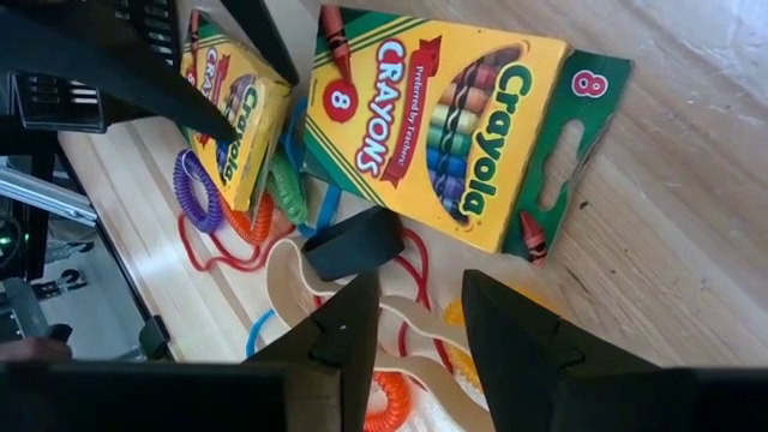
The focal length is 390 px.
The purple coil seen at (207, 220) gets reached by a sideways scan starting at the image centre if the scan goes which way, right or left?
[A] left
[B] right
A

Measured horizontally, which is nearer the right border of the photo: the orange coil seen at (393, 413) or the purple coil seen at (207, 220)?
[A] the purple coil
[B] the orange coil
B

